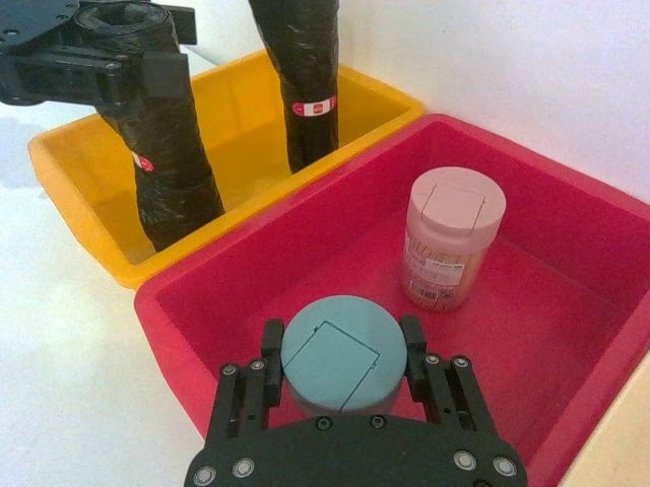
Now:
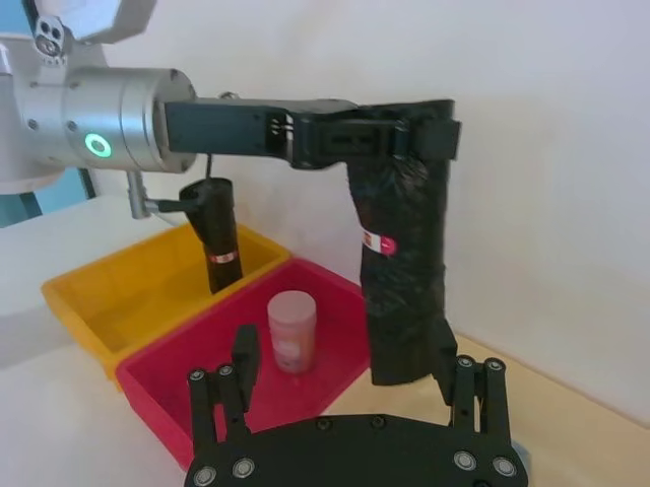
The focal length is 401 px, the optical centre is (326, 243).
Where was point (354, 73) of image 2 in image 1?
out of view
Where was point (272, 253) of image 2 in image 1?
[394, 104]
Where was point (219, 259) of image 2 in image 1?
[308, 109]
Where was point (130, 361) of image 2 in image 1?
[161, 282]
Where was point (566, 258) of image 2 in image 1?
out of view
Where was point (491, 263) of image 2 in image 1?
out of view
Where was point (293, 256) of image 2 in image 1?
[429, 110]
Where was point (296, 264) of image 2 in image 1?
[438, 123]
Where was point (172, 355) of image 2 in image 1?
[235, 271]
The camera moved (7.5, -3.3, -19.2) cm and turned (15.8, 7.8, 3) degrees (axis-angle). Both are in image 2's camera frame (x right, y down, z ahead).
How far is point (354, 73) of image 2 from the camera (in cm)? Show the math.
Match in image 1: out of view, so can't triangulate
Estimated depth ≈ 35.8 cm
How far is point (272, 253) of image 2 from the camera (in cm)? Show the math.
Match in image 1: (394, 104)
Lens distortion: small
With the camera's turn undone = (394, 104) rotated by (-15.8, -7.8, -3) degrees = (332, 219)
Shift in x = 332 - 272 = 60 px
Pixels from centre = 332 - 326 = 6 px
Depth = (focal length * move right - pixels from centre * move ahead) / shift = (401 * 7.5 - 6 * (-19.2)) / 60 = (3007.5 - (-115.2)) / 60 = 3122.7 / 60 = 52.0 cm
